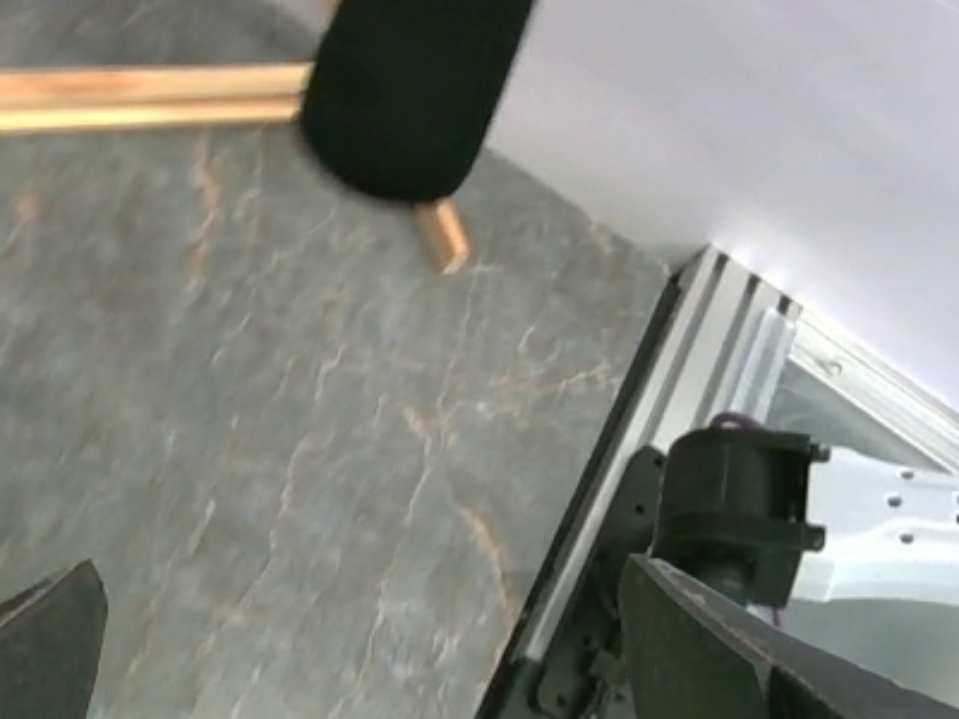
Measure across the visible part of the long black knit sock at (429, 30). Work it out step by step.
Actual size: about 4.5 cm
Opposite edges: (344, 2), (511, 57)
Size in the image = sqrt((511 - 344)^2 + (57 - 2)^2) = 176 px
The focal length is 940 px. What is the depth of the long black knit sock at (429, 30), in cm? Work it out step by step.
Distance = focal length * actual size / size in the image = 940 * 4.5 / 176 = 24.0 cm
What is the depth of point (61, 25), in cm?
61.2
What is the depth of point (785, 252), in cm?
70.5
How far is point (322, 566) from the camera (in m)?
0.51
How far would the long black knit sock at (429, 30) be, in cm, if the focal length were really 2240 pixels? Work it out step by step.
Distance = focal length * actual size / size in the image = 2240 * 4.5 / 176 = 57.3 cm
